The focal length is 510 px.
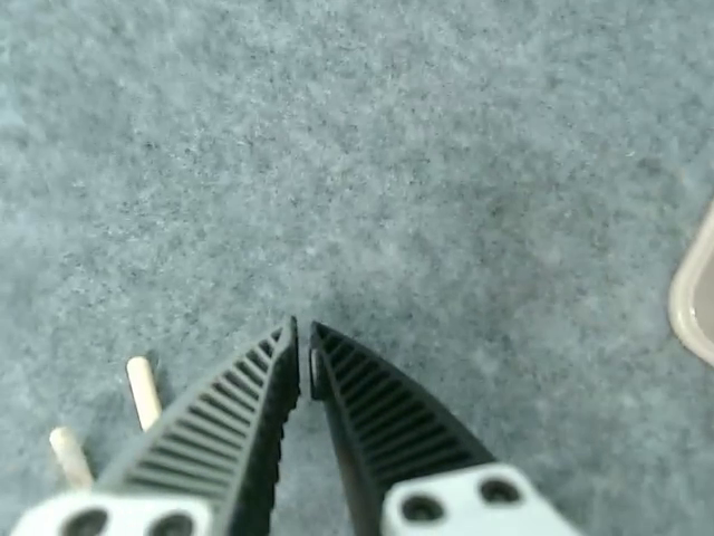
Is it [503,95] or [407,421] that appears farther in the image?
[503,95]

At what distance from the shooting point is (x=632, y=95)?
177 millimetres

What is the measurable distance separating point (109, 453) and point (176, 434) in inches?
3.53

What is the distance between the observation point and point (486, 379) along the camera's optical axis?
0.551 ft

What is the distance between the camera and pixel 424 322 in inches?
6.60

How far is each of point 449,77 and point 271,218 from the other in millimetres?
77

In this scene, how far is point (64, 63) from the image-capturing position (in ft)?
0.543

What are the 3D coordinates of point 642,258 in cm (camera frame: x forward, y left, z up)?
(17.4, -10.1, 0.3)

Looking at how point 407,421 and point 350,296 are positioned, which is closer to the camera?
point 407,421

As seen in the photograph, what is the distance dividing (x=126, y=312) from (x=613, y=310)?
0.528 ft

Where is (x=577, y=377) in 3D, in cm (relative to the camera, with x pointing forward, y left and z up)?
(16.9, -7.7, -3.7)

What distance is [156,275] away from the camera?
0.164 m

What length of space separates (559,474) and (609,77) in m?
0.136

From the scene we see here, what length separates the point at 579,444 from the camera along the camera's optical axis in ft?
0.552

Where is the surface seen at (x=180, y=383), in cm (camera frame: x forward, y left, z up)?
(16.1, 5.3, -3.7)

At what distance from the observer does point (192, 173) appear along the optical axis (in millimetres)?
167

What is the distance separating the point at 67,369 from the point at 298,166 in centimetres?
9.8

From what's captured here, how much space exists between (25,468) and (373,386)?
0.411 ft

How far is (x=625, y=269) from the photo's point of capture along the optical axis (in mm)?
173

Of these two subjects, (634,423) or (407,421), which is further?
(634,423)

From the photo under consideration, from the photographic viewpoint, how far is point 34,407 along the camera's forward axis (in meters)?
0.160
